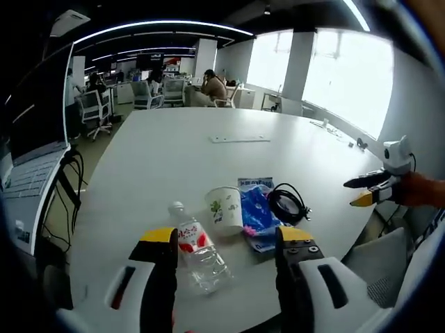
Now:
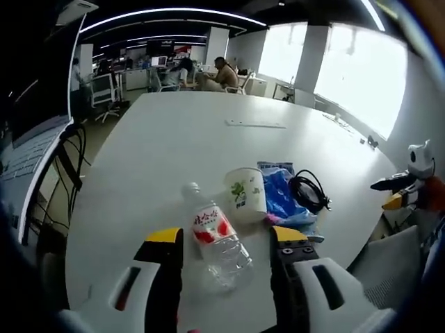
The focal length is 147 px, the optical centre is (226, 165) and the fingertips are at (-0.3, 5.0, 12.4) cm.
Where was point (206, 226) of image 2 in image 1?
[188, 239]
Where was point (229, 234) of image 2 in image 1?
[206, 246]
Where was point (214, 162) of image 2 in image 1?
[197, 181]
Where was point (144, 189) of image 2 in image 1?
[136, 207]
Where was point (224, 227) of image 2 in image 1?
[202, 240]
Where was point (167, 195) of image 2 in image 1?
[155, 212]
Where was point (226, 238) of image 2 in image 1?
[204, 249]
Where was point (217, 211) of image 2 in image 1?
[197, 227]
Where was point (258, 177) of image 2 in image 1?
[234, 195]
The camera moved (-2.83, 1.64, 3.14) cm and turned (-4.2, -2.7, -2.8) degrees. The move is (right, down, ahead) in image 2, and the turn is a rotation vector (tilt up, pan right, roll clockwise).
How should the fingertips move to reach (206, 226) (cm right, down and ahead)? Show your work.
Same point in image 1: (188, 239)
Lens distortion: too large to triangulate
Estimated depth ~ 16.8 cm
Right of the camera ~ -2.5 cm
Down from the camera ~ 7.5 cm
Offset = (right, down, depth) - fingertips = (-2.5, 7.5, 16.8) - (-0.3, 5.0, 12.4) = (-2.2, 2.5, 4.4) cm
If I closed now, would that point be between the fingertips? no
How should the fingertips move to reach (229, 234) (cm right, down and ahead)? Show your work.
Same point in image 1: (206, 246)
Lens distortion: too large to triangulate
Estimated depth ~ 16.4 cm
Right of the camera ~ 0.3 cm
Down from the camera ~ 8.5 cm
Offset = (right, down, depth) - fingertips = (0.3, 8.5, 16.4) - (-0.3, 5.0, 12.4) = (0.6, 3.5, 4.0) cm
If I closed now, would that point be between the fingertips? no
